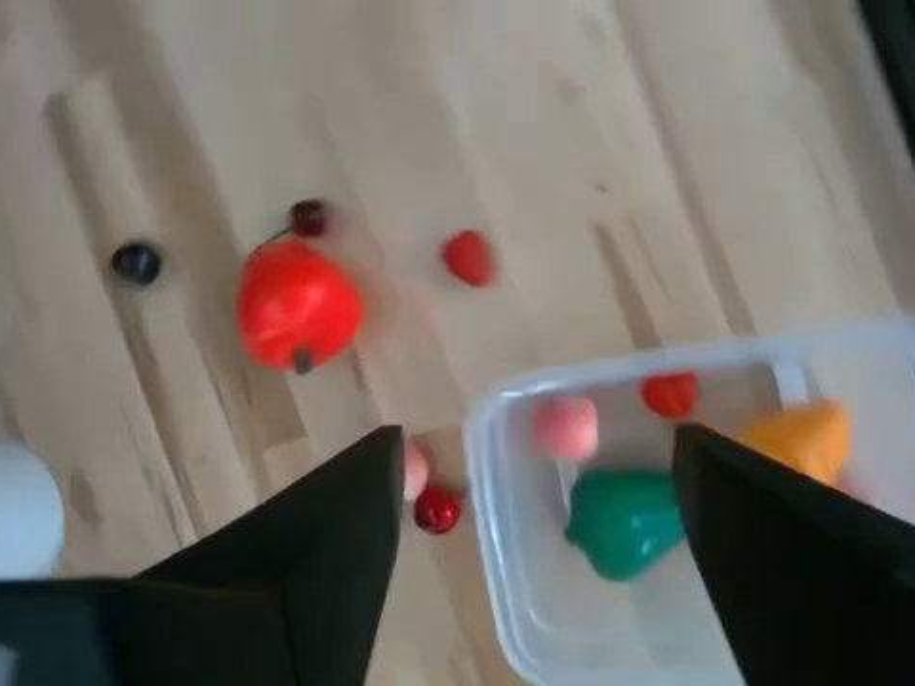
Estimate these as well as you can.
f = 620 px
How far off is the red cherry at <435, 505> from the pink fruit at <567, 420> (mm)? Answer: My estimate is 81mm.
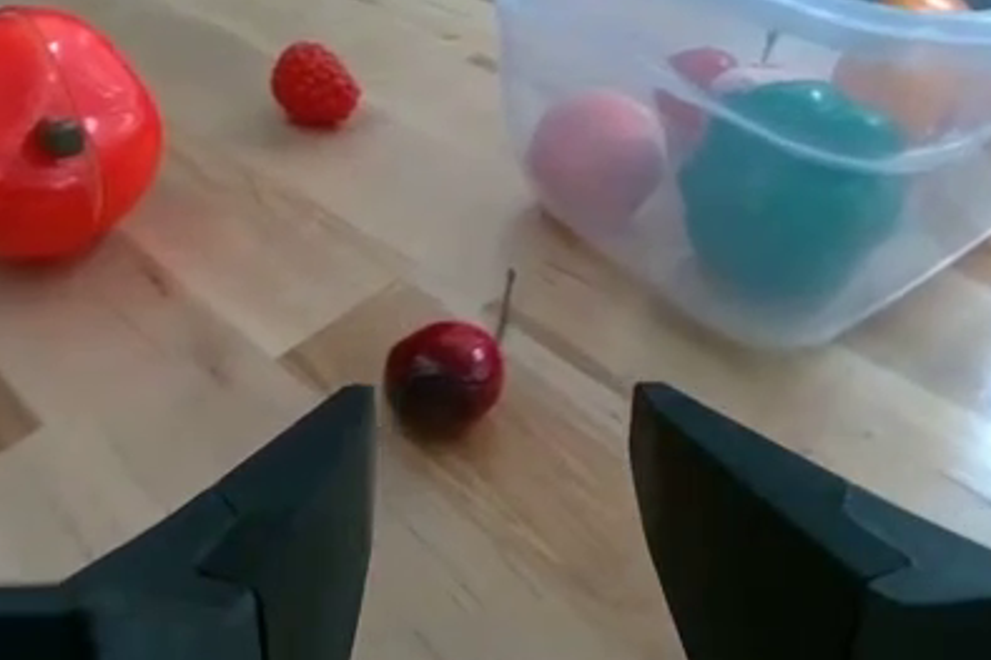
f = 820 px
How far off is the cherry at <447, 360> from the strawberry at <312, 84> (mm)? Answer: My estimate is 122mm.
